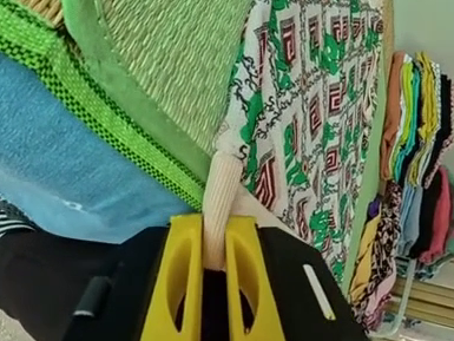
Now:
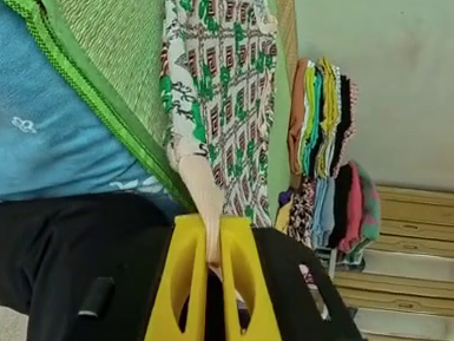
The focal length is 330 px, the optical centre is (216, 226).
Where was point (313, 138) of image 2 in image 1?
[408, 145]
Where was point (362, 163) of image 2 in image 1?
[452, 169]
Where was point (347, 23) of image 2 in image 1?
[449, 16]
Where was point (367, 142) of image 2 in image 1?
out of view
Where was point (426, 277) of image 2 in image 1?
out of view
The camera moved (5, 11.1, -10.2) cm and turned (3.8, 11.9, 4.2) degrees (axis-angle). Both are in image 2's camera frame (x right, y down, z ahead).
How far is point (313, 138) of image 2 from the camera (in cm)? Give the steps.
Match in image 1: (408, 145)
Lens distortion: too large to triangulate
Depth: about 142.8 cm
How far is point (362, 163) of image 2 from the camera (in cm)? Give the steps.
Match in image 1: (452, 169)
Lens distortion: too large to triangulate
Depth: about 241.5 cm
